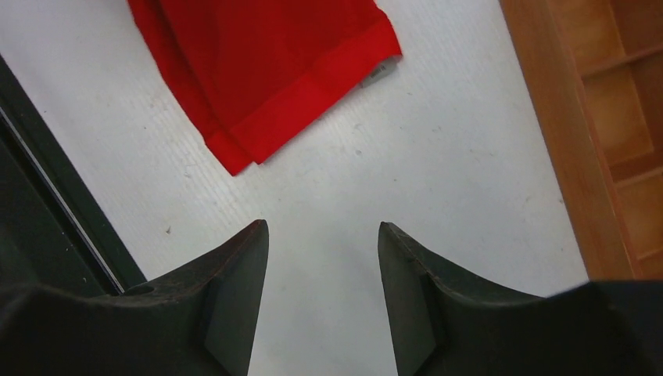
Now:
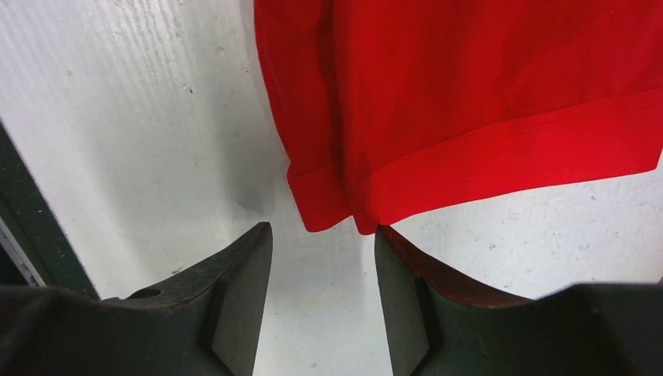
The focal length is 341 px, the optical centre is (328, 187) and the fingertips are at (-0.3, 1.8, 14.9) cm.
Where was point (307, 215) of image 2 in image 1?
[227, 164]
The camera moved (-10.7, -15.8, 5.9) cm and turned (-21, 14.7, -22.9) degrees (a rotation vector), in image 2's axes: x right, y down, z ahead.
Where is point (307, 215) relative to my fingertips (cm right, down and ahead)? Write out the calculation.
Same point in image 1: (227, 164)
Lens distortion: small
Without the rotation = (227, 164) rotated by (21, -14.7, 22.9) degrees = (153, -50)
Parallax in y = -50 - 215 = -265 px
Pixels from centre = -50 - 187 = -237 px
Depth = (focal length * move down - pixels from centre * move ahead) / parallax = (341 * (-15.8) - (-237) * 5.9) / (-265) = (-5387.8 - (-1398.3)) / (-265) = -3989.5 / (-265) = 15.1 cm
Right of the camera = (x - centre x) * depth / focal length = (307 - 328) * 15.1 / 341 = -0.9 cm
Down from the camera = (y - centre y) * depth / focal length = (215 - 187) * 15.1 / 341 = 1.2 cm
Offset = (right, down, depth) - fingertips = (-0.9, 1.2, 15.1) - (-0.3, 1.8, 14.9) = (-0.6, -0.6, 0.2) cm
Between the fingers? maybe
